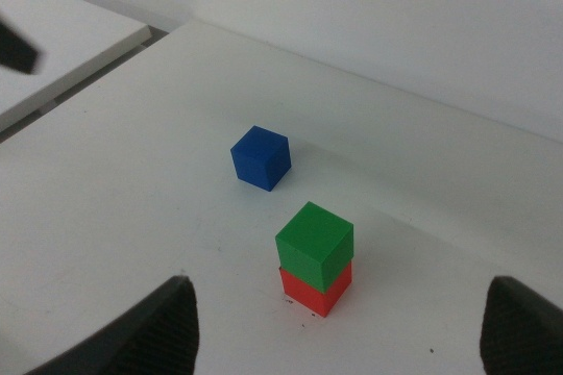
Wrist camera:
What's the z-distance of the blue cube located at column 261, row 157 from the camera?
Approximately 53.8 centimetres

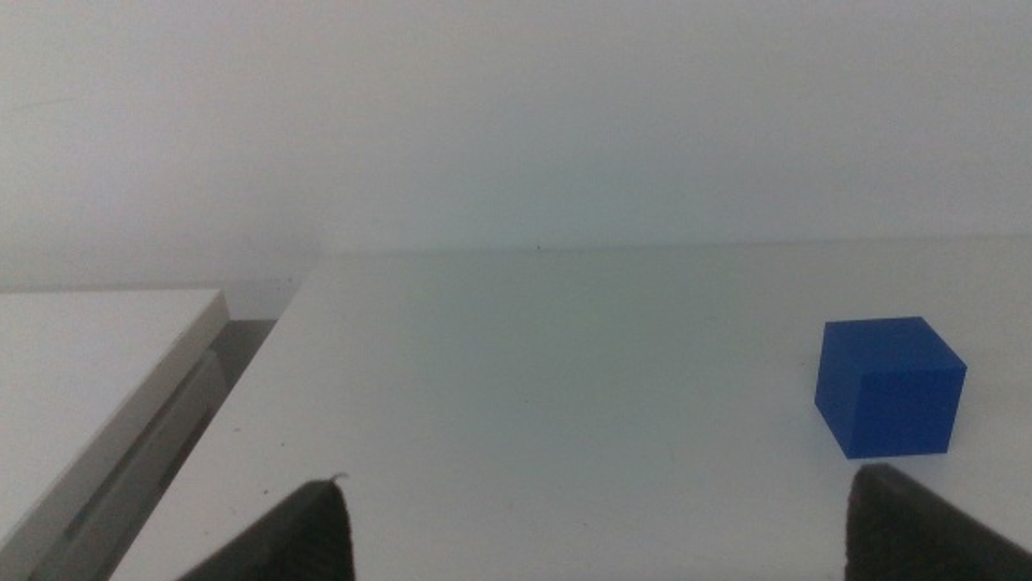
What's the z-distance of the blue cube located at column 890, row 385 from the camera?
Approximately 38.1 centimetres

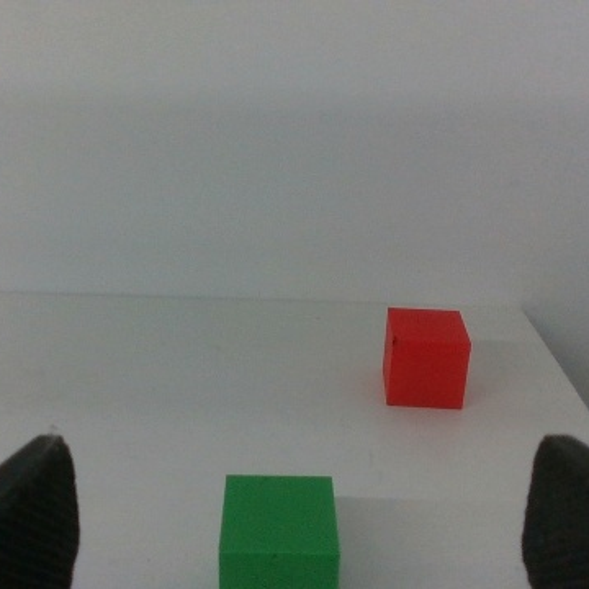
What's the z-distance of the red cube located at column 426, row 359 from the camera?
Approximately 48.3 centimetres

